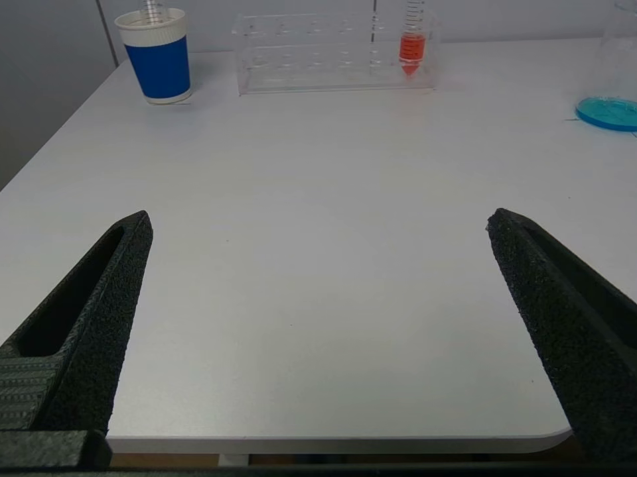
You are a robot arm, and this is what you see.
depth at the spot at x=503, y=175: 15.2 inches.
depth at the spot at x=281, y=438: 8.4 inches.
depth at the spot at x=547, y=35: 26.5 inches.
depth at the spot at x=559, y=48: 25.2 inches.
